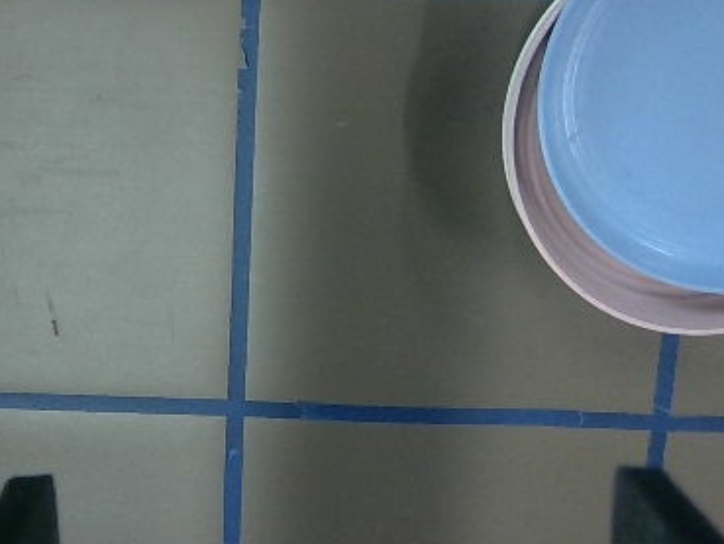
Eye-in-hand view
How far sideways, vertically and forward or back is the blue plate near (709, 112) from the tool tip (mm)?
221 millimetres right, then 51 millimetres up, then 316 millimetres forward
